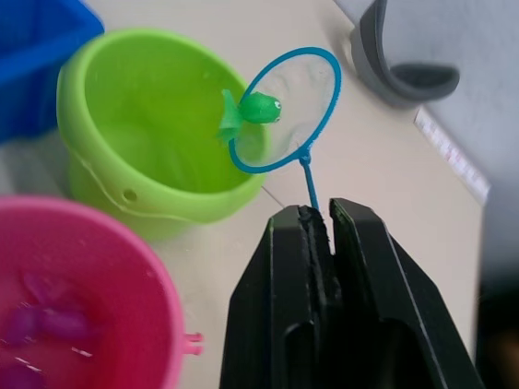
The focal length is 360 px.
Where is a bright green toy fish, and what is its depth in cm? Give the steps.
Pixel: (259, 108)
Edge pixels: (223, 115), (278, 120)
Span in the image = √((278 - 223)² + (120 - 115)²) = 55 px
Actual span ≈ 3.1 cm
Distance = focal length × actual span / span in the image = 360 × 3.1 / 55 = 20.3 cm
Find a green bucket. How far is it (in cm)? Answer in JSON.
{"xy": [163, 160], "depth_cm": 26.1}
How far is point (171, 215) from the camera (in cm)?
18.5
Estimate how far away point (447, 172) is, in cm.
64.2
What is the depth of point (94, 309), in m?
0.188
